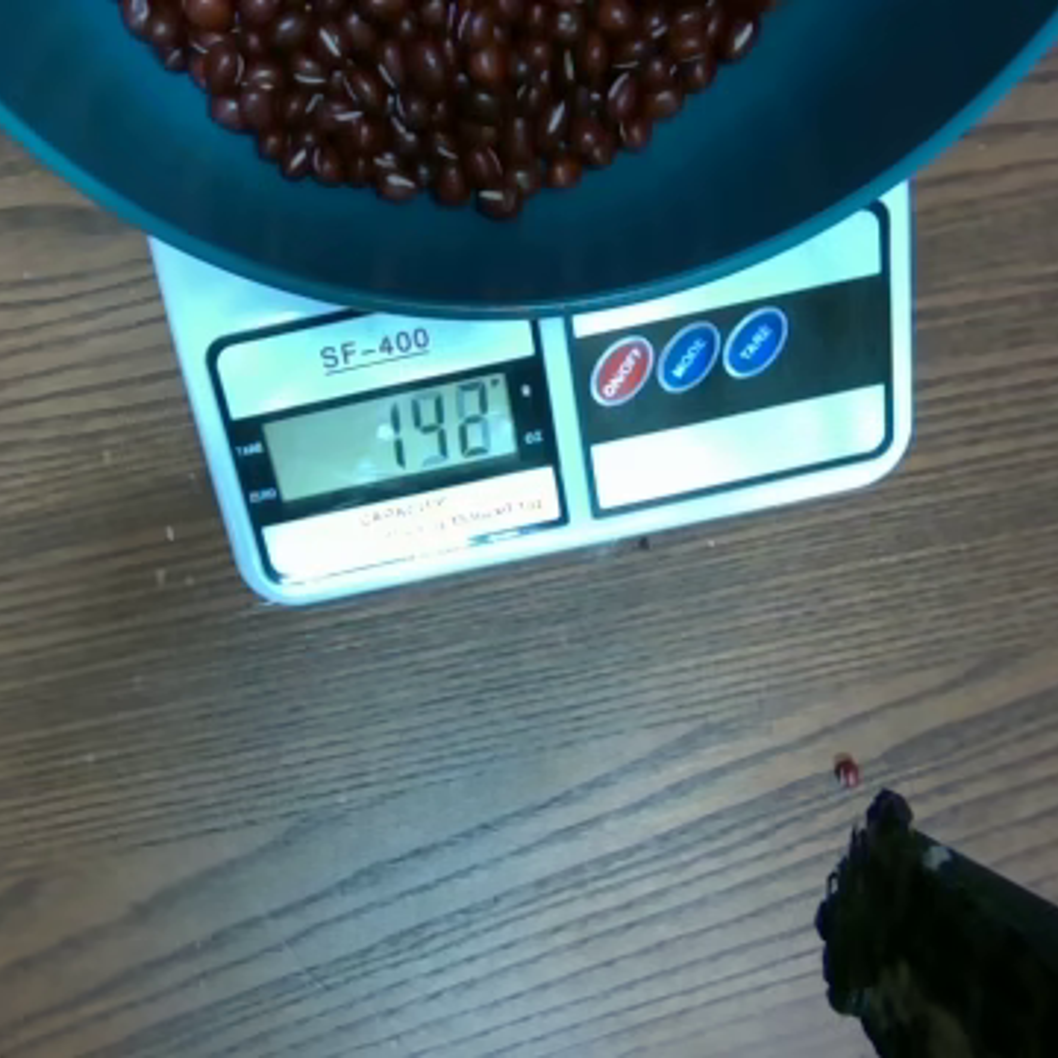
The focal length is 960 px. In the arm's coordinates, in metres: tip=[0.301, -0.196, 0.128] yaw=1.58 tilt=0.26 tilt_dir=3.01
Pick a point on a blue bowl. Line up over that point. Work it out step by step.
Blue bowl: at (874, 74)
Where the gripper would land: (380, 573)
Error right in the image ~ 0.070 m
Error up in the image ~ 0.090 m
Image right, in the arm's axes = (cos(yaw), sin(yaw)) = (cos(1.58), sin(1.58)) = (-0.009, 1.000)
Image up, in the arm's axes = (-sin(yaw), cos(yaw)) = (-1.000, -0.009)
Move = error right * image right + error up * image up = 0.070 * (-0.009, 1.000) + 0.090 * (-1.000, -0.009) = (-0.091, 0.069) m
Target = tip + move = (0.301, -0.196) + (-0.091, 0.069) = (0.210, -0.127) m
Distance to move = sqrt((-0.091)**2 + 0.069**2) = 0.114 m
Lined up already (within 0.02 m)? 0.114 >= 0.02, so no
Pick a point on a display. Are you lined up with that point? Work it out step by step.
Display: at (436, 427)
Where the gripper would land: (380, 573)
Error right in the image ~ 0.011 m
Error up in the image ~ 0.034 m
Image right, in the arm's axes = (cos(yaw), sin(yaw)) = (cos(1.58), sin(1.58)) = (-0.009, 1.000)
Image up, in the arm's axes = (-sin(yaw), cos(yaw)) = (-1.000, -0.009)
Move = error right * image right + error up * image up = 0.011 * (-0.009, 1.000) + 0.034 * (-1.000, -0.009) = (-0.034, 0.011) m
Target = tip + move = (0.301, -0.196) + (-0.034, 0.011) = (0.267, -0.185) m
Distance to move = sqrt((-0.034)**2 + 0.011**2) = 0.036 m
Lined up (within 0.02 m)? 0.036 >= 0.02, so no
